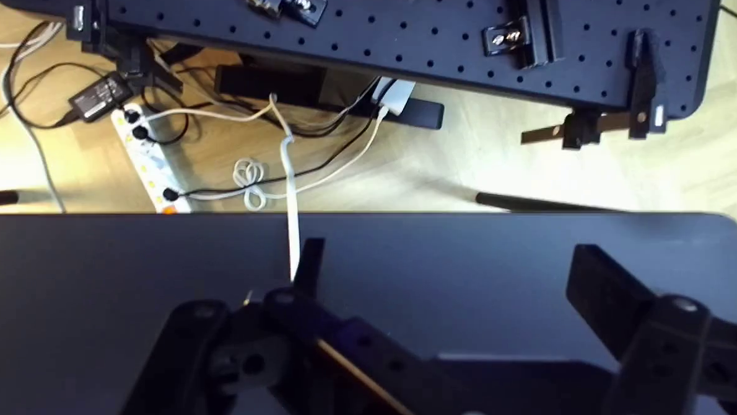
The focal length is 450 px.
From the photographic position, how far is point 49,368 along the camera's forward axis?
46.6 centimetres

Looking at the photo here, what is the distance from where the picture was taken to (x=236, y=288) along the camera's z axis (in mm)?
485

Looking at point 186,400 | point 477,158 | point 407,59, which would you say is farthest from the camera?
point 477,158

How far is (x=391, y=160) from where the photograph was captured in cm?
132.6

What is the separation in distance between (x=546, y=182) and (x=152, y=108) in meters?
1.16

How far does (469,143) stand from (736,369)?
50.28 inches

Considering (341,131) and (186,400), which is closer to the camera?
(186,400)

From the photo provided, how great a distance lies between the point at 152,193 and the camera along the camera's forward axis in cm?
120.1

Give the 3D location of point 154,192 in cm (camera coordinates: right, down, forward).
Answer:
(-56.7, -3.9, 120.1)

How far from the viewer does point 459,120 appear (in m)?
1.34

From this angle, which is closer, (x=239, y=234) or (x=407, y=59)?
(x=407, y=59)

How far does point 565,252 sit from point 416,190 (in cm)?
81.8

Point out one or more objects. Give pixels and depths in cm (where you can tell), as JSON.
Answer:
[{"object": "perforated black table", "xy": [400, 37], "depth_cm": 41.7}, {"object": "cable", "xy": [293, 242]}]

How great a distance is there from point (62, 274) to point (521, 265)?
49.4 cm

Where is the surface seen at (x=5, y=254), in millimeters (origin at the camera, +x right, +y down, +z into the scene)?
(-360, 47, 450)

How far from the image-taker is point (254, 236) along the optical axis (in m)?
0.48

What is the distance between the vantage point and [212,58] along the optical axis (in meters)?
1.23

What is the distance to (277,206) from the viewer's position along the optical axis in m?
1.29
